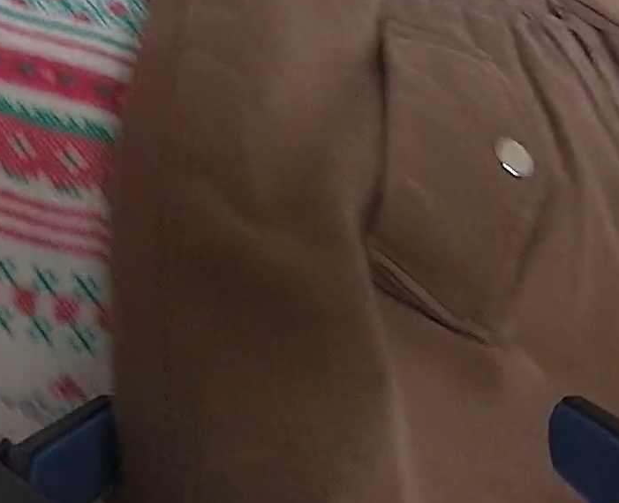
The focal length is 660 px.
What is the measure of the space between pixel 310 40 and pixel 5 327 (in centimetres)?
13.0

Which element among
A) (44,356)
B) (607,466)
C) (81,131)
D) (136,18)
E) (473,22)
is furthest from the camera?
(473,22)

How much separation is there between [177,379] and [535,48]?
9.70 inches

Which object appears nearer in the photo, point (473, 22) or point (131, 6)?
point (131, 6)

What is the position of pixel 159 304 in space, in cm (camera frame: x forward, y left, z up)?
(14.1, 3.3, -1.2)

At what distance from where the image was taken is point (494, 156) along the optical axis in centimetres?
22.5

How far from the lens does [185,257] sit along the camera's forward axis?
147 millimetres

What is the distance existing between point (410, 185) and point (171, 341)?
0.093m

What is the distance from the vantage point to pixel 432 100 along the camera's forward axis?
22.7cm

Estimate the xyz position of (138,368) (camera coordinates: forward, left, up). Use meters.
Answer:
(0.134, 0.036, -0.024)

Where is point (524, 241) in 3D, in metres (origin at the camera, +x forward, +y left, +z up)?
(0.214, -0.072, 0.003)

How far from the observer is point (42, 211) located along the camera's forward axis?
0.147 meters

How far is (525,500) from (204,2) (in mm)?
176

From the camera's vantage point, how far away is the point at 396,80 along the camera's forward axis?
0.224 meters

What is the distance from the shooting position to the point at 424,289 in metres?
0.182

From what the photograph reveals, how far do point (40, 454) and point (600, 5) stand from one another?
0.451 metres

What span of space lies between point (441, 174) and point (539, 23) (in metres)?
0.184

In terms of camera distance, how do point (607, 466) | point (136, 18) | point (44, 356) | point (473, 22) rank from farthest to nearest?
1. point (473, 22)
2. point (136, 18)
3. point (44, 356)
4. point (607, 466)

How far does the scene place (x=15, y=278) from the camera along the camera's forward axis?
5.35 inches

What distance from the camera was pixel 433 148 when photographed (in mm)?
212

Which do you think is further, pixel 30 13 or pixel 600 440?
pixel 30 13

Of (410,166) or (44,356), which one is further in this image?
(410,166)

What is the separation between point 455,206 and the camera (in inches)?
8.01
